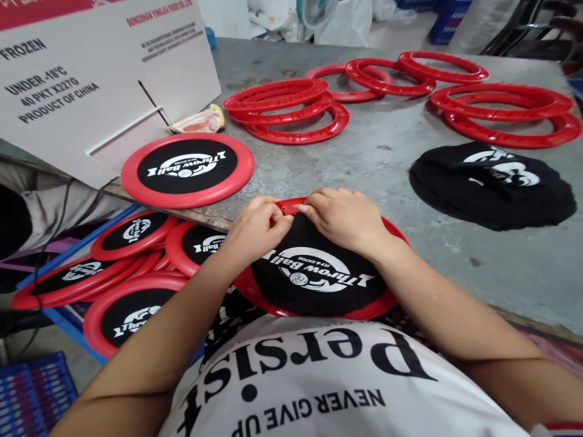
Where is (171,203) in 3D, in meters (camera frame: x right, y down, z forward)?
(-0.248, -0.042, 0.375)

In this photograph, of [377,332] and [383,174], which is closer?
[377,332]

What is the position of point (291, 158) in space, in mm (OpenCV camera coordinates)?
(-1, -193, 470)

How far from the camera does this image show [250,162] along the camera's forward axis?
0.437 metres

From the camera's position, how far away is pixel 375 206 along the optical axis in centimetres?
26.4

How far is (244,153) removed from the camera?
1.442 feet

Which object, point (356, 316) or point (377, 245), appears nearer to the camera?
point (377, 245)

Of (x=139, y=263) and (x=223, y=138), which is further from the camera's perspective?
(x=139, y=263)

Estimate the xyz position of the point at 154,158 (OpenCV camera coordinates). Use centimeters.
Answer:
(-32.1, -18.6, 42.2)

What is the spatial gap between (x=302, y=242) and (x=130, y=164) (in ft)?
1.469

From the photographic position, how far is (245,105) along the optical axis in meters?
0.477

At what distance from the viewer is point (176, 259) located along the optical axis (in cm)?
46.2

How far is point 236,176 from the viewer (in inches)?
16.20

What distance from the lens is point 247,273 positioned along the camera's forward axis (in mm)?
345

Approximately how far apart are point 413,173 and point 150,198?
0.571 metres

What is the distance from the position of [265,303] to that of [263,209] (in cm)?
24.2

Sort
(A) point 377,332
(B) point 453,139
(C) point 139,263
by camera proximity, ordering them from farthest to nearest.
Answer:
(C) point 139,263 > (B) point 453,139 > (A) point 377,332

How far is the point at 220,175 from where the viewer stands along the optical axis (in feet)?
1.334

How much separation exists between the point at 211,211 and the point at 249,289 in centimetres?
21.7

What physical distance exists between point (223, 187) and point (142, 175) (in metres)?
0.188

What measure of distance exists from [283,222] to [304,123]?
0.454 m

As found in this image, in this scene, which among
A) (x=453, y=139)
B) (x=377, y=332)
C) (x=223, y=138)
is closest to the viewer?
(x=377, y=332)

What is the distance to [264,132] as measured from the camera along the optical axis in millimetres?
503
